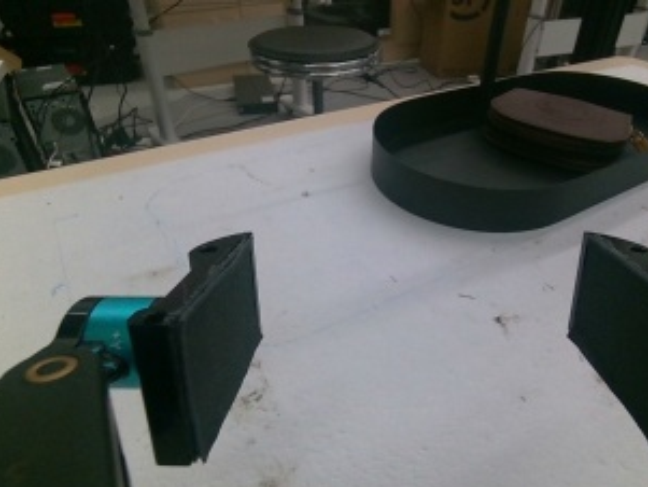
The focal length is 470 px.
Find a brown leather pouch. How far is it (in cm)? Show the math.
Location: (562, 132)
Opposite edges: (490, 112), (623, 147)
Span in the image = √((623 − 490)² + (147 − 112)²) = 138 px
Physical span ≈ 10.0 cm
Distance = focal length × physical span ÷ span in the image = 470 × 10.0 ÷ 138 = 34.1 cm
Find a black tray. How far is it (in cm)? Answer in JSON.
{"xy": [524, 199], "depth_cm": 27.2}
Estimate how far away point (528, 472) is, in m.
0.17
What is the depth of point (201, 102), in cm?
215.7
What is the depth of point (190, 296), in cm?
8.0
